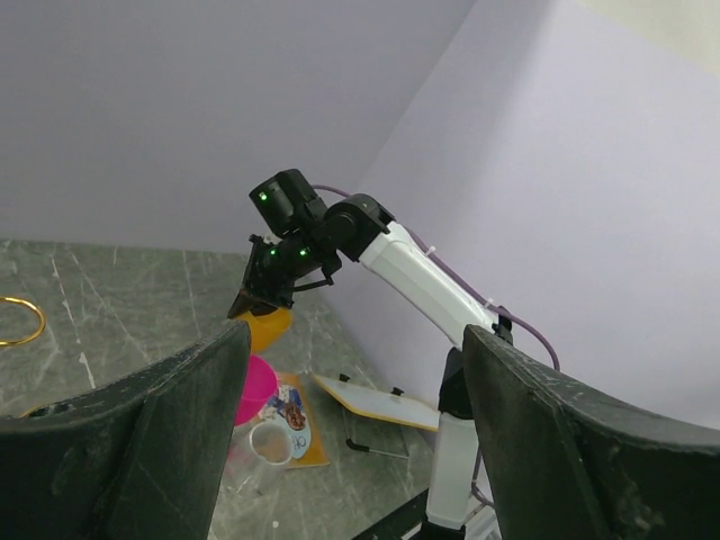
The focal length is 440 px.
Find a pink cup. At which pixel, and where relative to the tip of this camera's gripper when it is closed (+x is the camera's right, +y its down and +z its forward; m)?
[253, 388], offset (-0.151, 0.145, 0.474)

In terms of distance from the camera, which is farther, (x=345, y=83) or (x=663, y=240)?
(x=345, y=83)

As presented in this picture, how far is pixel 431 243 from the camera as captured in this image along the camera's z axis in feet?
3.377

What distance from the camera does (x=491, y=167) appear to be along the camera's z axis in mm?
942

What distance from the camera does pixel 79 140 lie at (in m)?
0.720

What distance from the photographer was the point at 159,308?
2.767 feet

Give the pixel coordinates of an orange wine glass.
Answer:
[268,326]

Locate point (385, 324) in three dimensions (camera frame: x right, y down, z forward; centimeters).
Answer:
(6.6, 12.9, 110.4)

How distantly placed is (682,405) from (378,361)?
627 mm

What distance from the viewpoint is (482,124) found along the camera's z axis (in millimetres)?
960

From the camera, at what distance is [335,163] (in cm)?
109.1

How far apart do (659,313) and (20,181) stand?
109.4 cm

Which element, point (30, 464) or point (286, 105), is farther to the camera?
point (286, 105)

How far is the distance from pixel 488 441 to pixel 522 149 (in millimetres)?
895

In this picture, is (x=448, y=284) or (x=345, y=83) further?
(x=345, y=83)

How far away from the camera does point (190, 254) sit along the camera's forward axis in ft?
3.358

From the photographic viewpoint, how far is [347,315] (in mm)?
1188

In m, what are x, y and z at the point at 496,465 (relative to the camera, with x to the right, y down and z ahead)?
(0.034, 0.047, 0.106)

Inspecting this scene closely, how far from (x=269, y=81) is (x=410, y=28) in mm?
330
